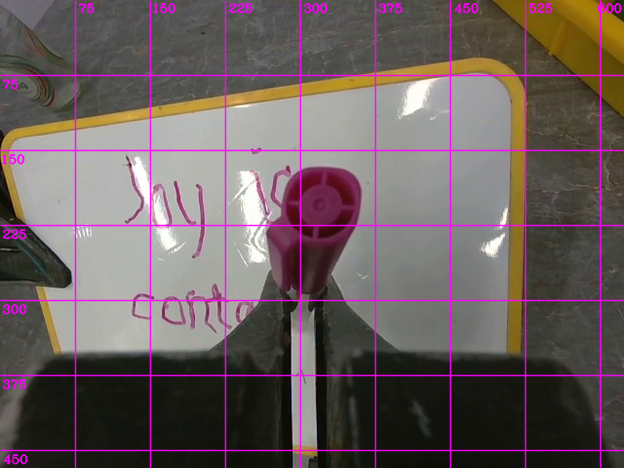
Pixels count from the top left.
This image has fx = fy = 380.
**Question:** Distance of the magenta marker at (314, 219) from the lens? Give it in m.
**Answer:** 0.064 m

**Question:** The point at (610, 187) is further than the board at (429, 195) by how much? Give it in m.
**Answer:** 0.086 m

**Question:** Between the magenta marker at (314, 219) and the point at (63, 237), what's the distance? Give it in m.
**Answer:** 0.241 m

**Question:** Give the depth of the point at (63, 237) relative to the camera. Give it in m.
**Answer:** 0.244 m

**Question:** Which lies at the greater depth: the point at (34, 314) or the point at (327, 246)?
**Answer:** the point at (34, 314)

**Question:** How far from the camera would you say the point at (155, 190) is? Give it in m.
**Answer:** 0.217 m

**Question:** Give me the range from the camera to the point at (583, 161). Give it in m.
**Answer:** 0.271 m

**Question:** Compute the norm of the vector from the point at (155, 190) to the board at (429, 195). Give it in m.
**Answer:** 0.149 m

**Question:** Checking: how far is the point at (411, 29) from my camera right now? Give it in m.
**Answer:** 0.365 m

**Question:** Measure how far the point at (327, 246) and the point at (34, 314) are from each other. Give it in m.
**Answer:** 0.415 m

